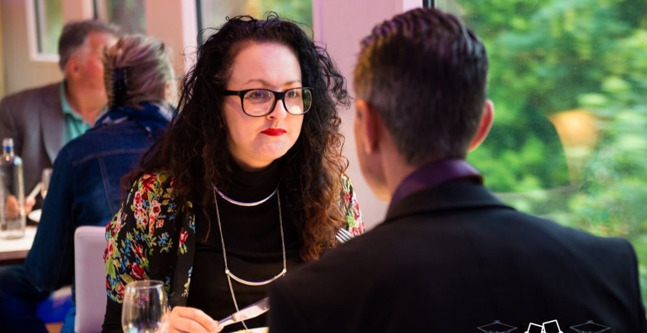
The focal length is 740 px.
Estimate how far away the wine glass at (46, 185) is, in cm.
357.6
